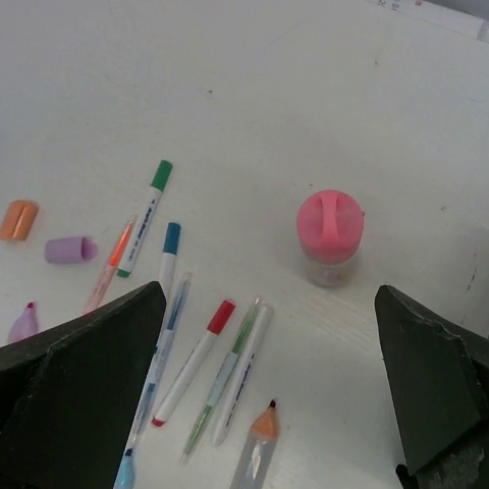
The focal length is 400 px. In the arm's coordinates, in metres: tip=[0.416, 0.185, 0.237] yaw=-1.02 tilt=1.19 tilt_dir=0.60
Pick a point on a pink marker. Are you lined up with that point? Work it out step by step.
Pink marker: pixel (25, 326)
Going straight down, the gripper lands at: (311, 340)
Error right in the picture ≈ -0.271 m
Error up in the picture ≈ 0.013 m
Picture right, in the arm's axes = (cos(yaw), sin(yaw)) = (cos(-1.02), sin(-1.02)) = (0.523, -0.852)
Picture up, in the arm's axes = (-sin(yaw), cos(yaw)) = (0.852, 0.523)
Move = error right × picture right + error up × picture up = -0.271 × (0.523, -0.852) + 0.013 × (0.852, 0.523) = (-0.131, 0.238) m
New position = tip + move = (0.416, 0.185) + (-0.131, 0.238) = (0.285, 0.423) m
Length of the move = √((-0.131)² + 0.238²) = 0.272 m
Lined up (within 0.02 m)? 0.272 ≥ 0.02, so no
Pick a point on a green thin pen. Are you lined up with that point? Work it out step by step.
Green thin pen: pixel (229, 362)
Going straight down, the gripper lands at: (311, 340)
Error right in the picture ≈ -0.071 m
Error up in the picture ≈ -0.018 m
Picture right, in the arm's axes = (cos(yaw), sin(yaw)) = (cos(-1.02), sin(-1.02)) = (0.523, -0.852)
Picture up, in the arm's axes = (-sin(yaw), cos(yaw)) = (0.852, 0.523)
Move = error right × picture right + error up × picture up = -0.071 × (0.523, -0.852) + (-0.018) × (0.852, 0.523) = (-0.052, 0.051) m
New position = tip + move = (0.416, 0.185) + (-0.052, 0.051) = (0.364, 0.236) m
Length of the move = √((-0.052)² + 0.051²) = 0.073 m
Lined up (within 0.02 m)? 0.073 ≥ 0.02, so no
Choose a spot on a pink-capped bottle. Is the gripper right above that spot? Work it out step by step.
Pink-capped bottle: pixel (329, 218)
Going straight down, the gripper lands at: (311, 340)
Error right in the picture ≈ 0.022 m
Error up in the picture ≈ 0.059 m
Picture right, in the arm's axes = (cos(yaw), sin(yaw)) = (cos(-1.02), sin(-1.02)) = (0.523, -0.852)
Picture up, in the arm's axes = (-sin(yaw), cos(yaw)) = (0.852, 0.523)
Move = error right × picture right + error up × picture up = 0.022 × (0.523, -0.852) + 0.059 × (0.852, 0.523) = (0.062, 0.012) m
New position = tip + move = (0.416, 0.185) + (0.062, 0.012) = (0.478, 0.197) m
Length of the move = √(0.062² + 0.012²) = 0.063 m
Lined up (within 0.02 m)? 0.063 ≥ 0.02, so no
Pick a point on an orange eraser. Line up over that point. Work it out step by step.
Orange eraser: pixel (21, 213)
Going straight down, the gripper lands at: (311, 340)
Error right in the picture ≈ -0.292 m
Error up in the picture ≈ 0.125 m
Picture right, in the arm's axes = (cos(yaw), sin(yaw)) = (cos(-1.02), sin(-1.02)) = (0.523, -0.852)
Picture up, in the arm's axes = (-sin(yaw), cos(yaw)) = (0.852, 0.523)
Move = error right × picture right + error up × picture up = -0.292 × (0.523, -0.852) + 0.125 × (0.852, 0.523) = (-0.046, 0.314) m
New position = tip + move = (0.416, 0.185) + (-0.046, 0.314) = (0.370, 0.499) m
Length of the move = √((-0.046)² + 0.314²) = 0.317 m
Lined up before moving (within 0.02 m)? 0.317 ≥ 0.02, so no
